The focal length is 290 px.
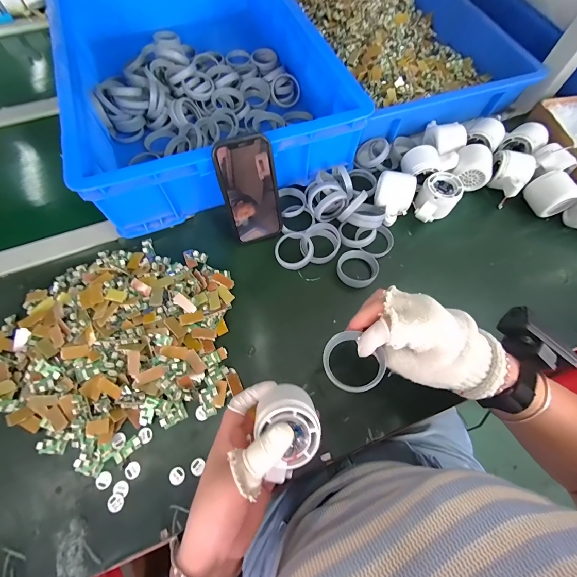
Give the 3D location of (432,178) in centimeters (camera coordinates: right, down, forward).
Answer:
(22.6, -17.2, 46.0)

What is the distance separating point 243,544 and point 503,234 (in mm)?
563

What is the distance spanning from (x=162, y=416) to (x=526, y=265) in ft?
1.938

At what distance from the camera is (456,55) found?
0.643m

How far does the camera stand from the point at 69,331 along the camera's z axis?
1.257 ft

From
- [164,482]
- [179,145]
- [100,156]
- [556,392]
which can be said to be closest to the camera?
[556,392]

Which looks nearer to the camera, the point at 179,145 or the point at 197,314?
the point at 197,314

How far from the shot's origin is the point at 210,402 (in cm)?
36.8

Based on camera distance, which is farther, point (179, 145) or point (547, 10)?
point (547, 10)

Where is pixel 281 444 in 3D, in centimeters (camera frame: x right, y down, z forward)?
(-0.6, 12.7, 23.8)

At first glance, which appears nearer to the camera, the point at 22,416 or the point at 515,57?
the point at 22,416

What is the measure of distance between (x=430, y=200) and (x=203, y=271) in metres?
0.368

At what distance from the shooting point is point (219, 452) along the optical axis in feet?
0.880

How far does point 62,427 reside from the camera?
0.353m

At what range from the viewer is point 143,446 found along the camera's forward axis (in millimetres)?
354

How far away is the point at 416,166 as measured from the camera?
475 millimetres

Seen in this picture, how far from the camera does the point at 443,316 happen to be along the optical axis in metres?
0.266

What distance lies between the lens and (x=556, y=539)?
0.191 meters

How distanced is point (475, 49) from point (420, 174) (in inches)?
16.63

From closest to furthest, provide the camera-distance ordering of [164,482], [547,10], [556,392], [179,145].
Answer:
[556,392], [164,482], [179,145], [547,10]

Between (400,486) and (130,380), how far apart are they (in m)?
0.330

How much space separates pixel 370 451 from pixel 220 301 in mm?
322

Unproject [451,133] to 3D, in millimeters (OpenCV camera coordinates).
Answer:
(279, -266, 504)
